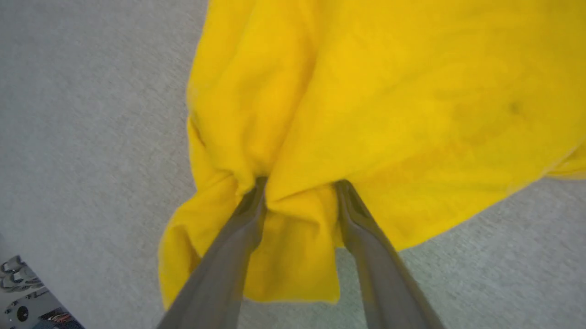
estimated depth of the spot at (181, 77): 12.1 cm
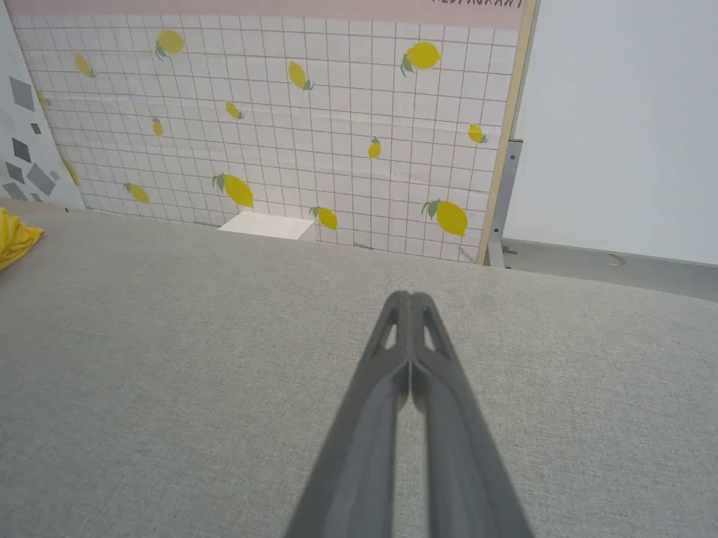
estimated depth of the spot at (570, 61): 82.3 cm
